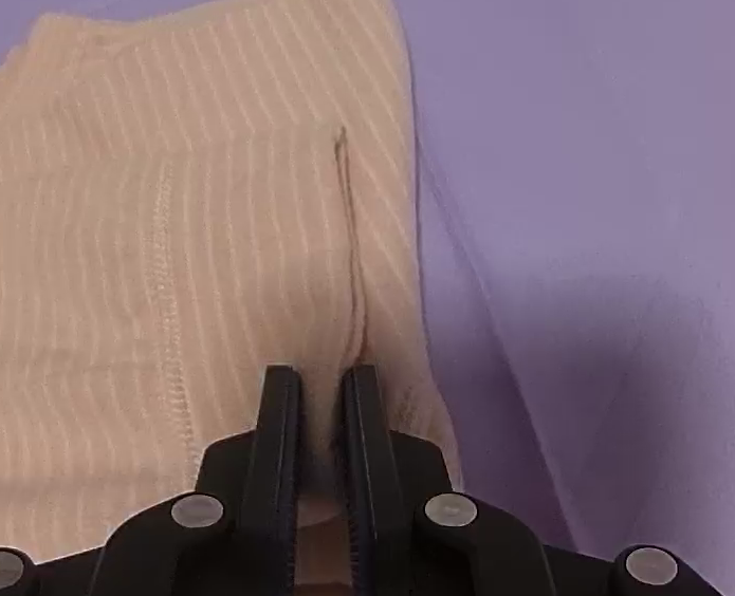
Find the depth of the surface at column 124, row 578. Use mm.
61 millimeters
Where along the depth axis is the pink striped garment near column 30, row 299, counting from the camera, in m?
0.136 meters
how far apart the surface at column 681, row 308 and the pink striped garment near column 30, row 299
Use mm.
146 millimeters
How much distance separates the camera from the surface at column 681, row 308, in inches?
5.2 inches
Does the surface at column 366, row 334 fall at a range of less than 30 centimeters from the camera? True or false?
true
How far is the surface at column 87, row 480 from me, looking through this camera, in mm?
119 millimeters
